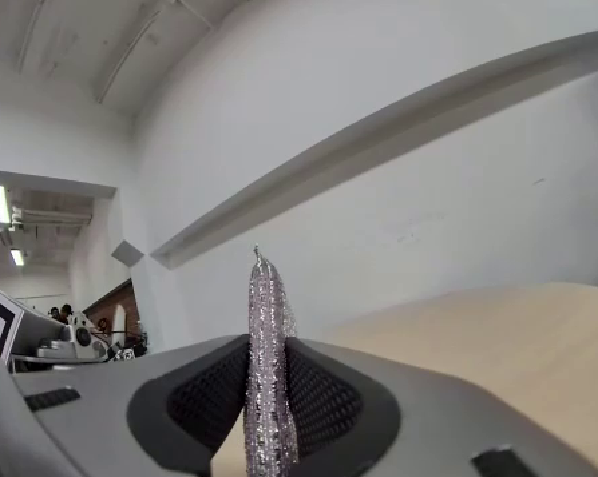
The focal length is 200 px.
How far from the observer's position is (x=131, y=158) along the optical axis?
1.40 m

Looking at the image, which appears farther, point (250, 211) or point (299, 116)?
point (250, 211)

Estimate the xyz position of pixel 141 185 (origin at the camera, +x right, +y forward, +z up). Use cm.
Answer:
(-131.8, 134.9, 45.0)

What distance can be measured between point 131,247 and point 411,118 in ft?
6.30

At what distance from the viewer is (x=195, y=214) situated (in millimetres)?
1057

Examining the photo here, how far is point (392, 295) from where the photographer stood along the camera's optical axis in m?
0.83

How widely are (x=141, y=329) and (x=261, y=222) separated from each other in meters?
1.47

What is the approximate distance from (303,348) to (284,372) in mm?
18

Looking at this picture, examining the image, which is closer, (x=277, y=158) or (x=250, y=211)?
(x=277, y=158)

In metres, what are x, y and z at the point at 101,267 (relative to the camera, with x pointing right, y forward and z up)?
(-2.720, 1.999, -0.444)

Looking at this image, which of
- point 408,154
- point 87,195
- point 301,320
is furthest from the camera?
point 87,195

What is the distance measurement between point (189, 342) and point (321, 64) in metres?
1.95

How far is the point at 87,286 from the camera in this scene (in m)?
2.39

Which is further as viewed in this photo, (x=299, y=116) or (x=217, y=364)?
(x=299, y=116)

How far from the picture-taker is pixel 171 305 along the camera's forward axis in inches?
51.87

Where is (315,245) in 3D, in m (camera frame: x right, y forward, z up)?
(0.076, 0.946, -0.032)

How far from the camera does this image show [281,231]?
1007 mm

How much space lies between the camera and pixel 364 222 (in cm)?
86.4

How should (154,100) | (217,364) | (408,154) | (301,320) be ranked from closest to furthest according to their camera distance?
(217,364), (408,154), (301,320), (154,100)

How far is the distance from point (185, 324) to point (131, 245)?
2.415ft

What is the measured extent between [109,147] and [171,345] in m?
1.78

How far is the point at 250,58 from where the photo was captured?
2.972ft

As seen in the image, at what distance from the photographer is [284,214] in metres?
1.00
